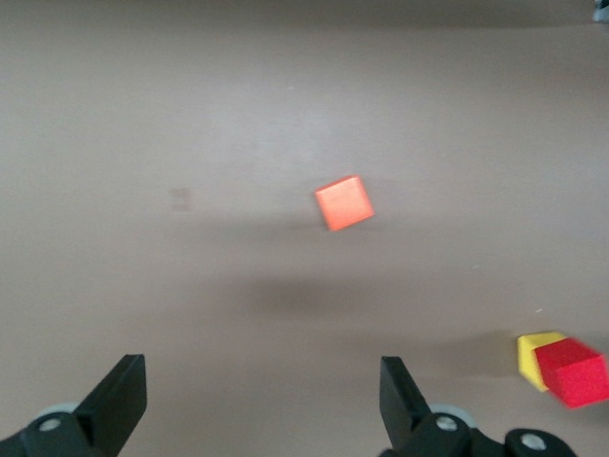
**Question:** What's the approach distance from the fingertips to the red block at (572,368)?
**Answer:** 248mm or so.

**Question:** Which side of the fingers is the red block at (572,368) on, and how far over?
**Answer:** 312mm to the right, roughly.

